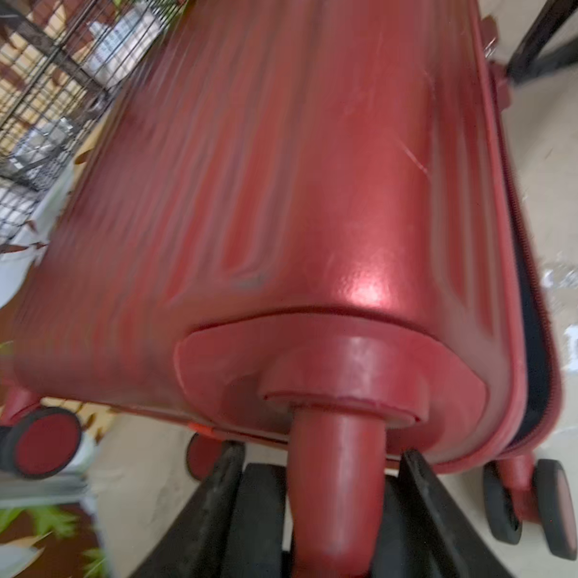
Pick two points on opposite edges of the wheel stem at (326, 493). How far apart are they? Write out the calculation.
True size ≈ 1.8 cm
Endpoints: (289, 492), (382, 496)
Size in the image = √((382 - 289)² + (496 - 492)²) = 93 px
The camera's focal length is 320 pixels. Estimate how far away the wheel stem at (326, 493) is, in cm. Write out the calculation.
Distance from the camera = focal length · true size / size in the image = 320 · 1.8 / 93 = 6.2 cm
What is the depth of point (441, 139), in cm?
9.2
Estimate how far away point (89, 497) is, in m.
0.557
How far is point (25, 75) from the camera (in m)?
0.356
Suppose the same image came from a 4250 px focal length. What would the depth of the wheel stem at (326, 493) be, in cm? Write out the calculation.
Distance from the camera = focal length · true size / size in the image = 4250 · 1.8 / 93 = 82.3 cm
